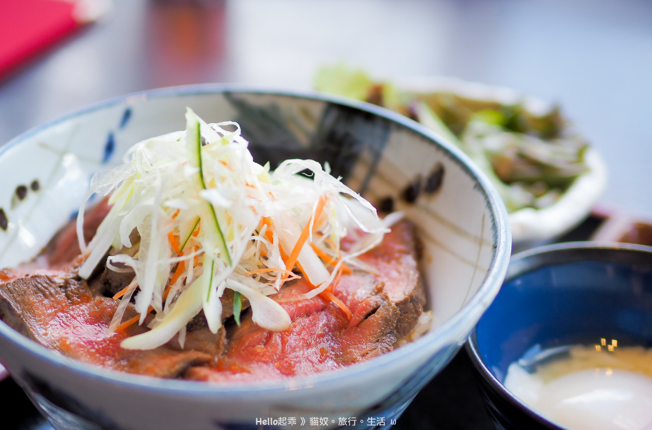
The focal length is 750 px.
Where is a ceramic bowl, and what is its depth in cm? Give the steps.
Pixel: (527, 217)
Edges: (443, 76), (579, 223)
Span in pixels = sqrt((579 - 443)^2 + (223 - 76)^2) = 200 px
Physical span: about 8.1 cm
Distance from the camera = focal length * physical span / span in pixels = 750 * 8.1 / 200 = 30.4 cm
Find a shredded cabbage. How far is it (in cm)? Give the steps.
Pixel: (220, 228)
Edges: (79, 236), (395, 217)
Span in pixels = sqrt((395 - 79)^2 + (236 - 217)^2) = 317 px
Physical span: about 7.9 cm
Distance from the camera = focal length * physical span / span in pixels = 750 * 7.9 / 317 = 18.7 cm
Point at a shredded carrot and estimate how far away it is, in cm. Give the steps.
Pixel: (304, 235)
Edges: (287, 268), (324, 198)
Span in pixels = sqrt((324 - 287)^2 + (268 - 198)^2) = 79 px
Physical span: about 2.1 cm
Distance from the camera = focal length * physical span / span in pixels = 750 * 2.1 / 79 = 19.9 cm
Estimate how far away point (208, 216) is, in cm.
18.1
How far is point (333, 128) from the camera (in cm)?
24.6
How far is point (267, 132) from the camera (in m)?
0.25
